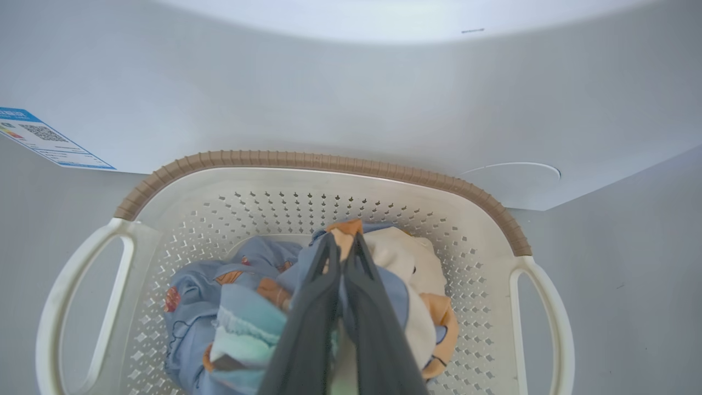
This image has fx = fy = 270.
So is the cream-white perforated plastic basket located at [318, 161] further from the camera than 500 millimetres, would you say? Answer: No.
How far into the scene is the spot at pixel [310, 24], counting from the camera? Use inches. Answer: 4.7 inches.
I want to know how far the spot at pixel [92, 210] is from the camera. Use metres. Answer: 0.291 metres.
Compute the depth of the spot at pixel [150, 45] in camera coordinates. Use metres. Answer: 0.127 metres.
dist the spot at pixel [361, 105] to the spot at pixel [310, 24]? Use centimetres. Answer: 6.0 centimetres.
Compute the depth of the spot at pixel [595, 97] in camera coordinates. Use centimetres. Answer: 15.5 centimetres.
